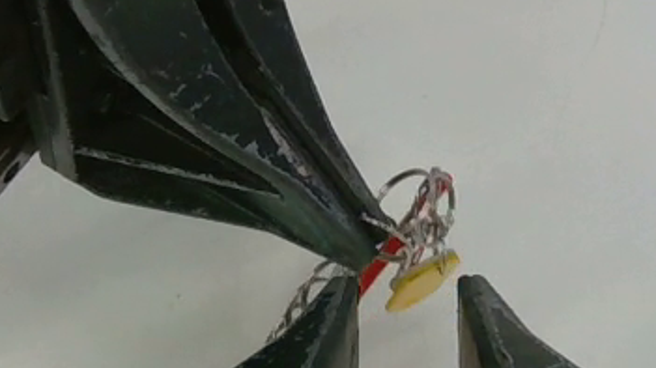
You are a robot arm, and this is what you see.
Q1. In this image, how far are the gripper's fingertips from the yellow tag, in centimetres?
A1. 5.8

